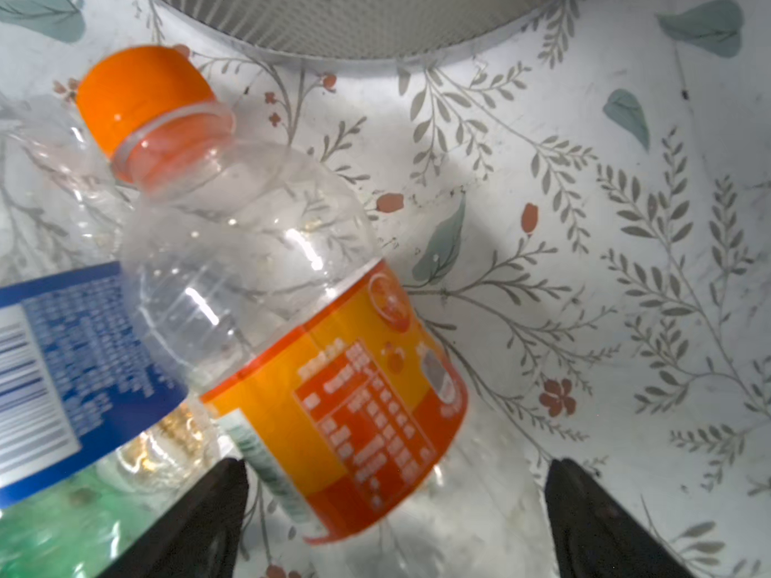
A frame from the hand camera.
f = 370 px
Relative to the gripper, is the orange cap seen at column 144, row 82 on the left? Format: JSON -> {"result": true}
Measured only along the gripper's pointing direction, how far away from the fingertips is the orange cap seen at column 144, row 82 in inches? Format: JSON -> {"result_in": 1.6}
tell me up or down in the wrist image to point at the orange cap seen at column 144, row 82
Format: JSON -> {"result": "up"}
